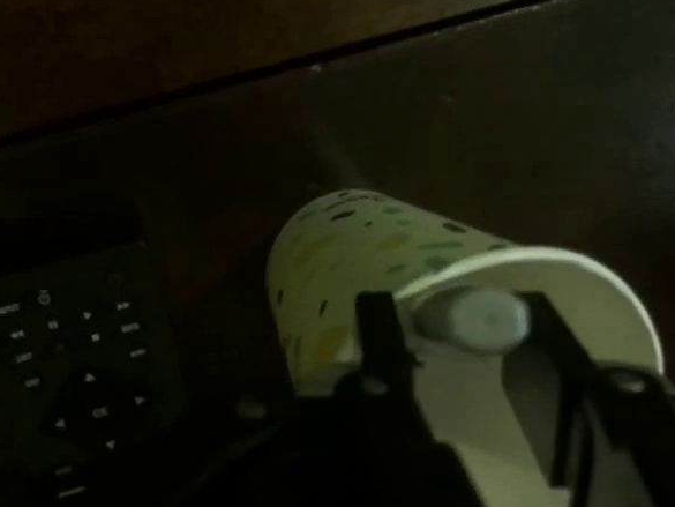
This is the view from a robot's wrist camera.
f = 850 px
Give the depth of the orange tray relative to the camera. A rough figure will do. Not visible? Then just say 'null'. null
what depth is the surface at <358, 207> at
A rough figure will do. ~26 centimetres
Measure the surface at <550, 366> to the black remote at pixel <81, 359>, straight line. A rough figure will do. Not visible? Then just say 'null'. ~16 centimetres
